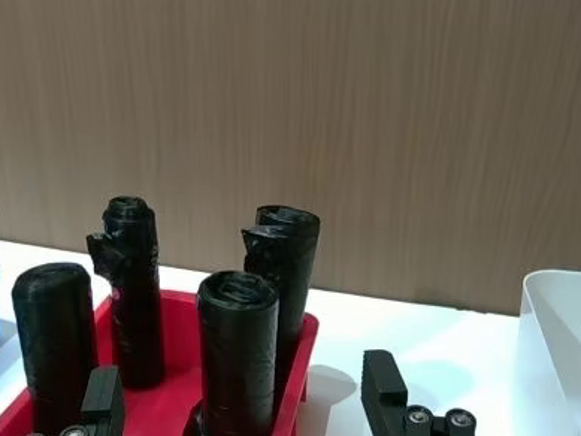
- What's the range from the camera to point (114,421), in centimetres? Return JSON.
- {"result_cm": 14.4}
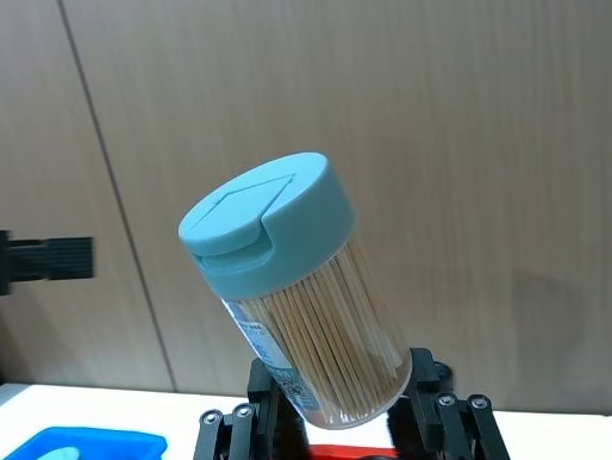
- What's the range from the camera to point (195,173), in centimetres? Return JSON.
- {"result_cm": 59.6}
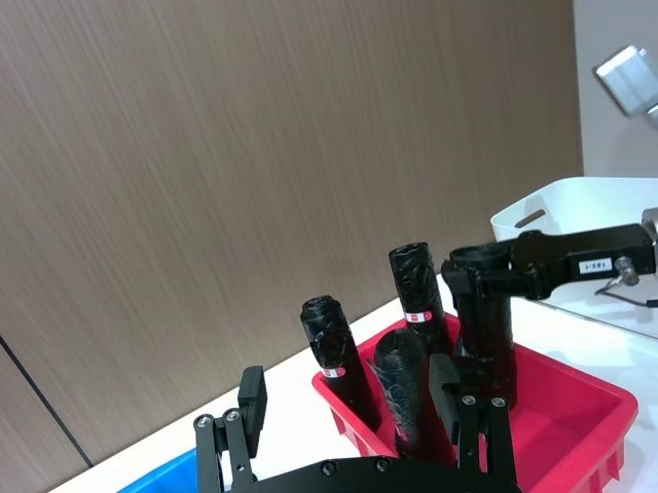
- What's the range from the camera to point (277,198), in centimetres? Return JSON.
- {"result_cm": 56.6}
